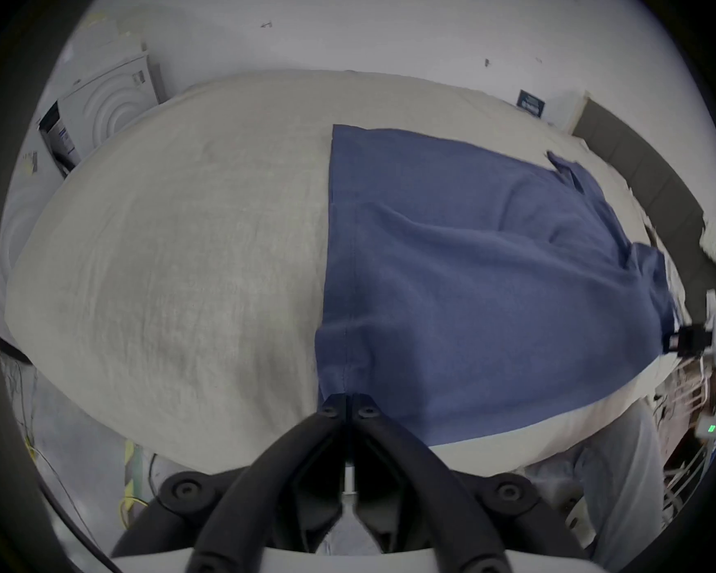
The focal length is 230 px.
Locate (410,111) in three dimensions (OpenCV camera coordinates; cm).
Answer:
(9.8, -31.7, 33.8)

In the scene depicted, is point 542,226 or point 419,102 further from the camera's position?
point 419,102

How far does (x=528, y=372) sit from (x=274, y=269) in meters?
0.215

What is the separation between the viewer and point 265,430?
0.104 metres

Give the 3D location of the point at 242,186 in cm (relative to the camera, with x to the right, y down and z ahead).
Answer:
(-11.1, -9.8, 19.4)

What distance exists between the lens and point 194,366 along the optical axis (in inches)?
4.45

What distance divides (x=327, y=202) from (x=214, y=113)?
403mm

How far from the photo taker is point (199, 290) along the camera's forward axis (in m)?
0.137

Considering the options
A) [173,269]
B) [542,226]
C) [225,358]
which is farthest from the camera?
[542,226]

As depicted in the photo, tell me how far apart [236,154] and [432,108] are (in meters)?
0.395

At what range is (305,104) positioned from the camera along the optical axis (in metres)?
0.325

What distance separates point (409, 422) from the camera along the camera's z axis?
132mm

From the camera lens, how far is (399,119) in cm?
30.7

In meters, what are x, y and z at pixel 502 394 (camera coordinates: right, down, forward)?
(0.112, 0.081, 0.143)

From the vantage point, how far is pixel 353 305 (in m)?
0.160

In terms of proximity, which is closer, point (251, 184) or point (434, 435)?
point (434, 435)

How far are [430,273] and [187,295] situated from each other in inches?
7.16

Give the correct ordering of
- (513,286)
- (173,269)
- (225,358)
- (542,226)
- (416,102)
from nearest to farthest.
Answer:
(225,358) < (173,269) < (513,286) < (542,226) < (416,102)

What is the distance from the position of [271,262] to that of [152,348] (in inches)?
4.21

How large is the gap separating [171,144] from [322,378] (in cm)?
43.7

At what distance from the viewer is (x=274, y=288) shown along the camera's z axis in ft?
0.472

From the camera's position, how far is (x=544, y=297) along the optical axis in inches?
7.10
